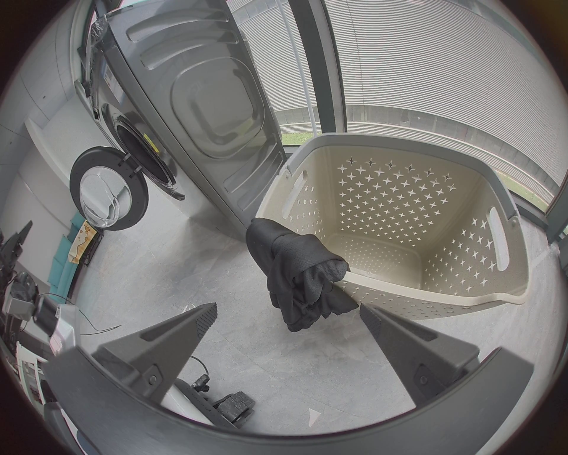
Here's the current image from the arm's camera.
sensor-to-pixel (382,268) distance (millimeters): 416
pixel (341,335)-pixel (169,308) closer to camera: pixel (341,335)
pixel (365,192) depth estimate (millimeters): 339
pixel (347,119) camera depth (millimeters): 589
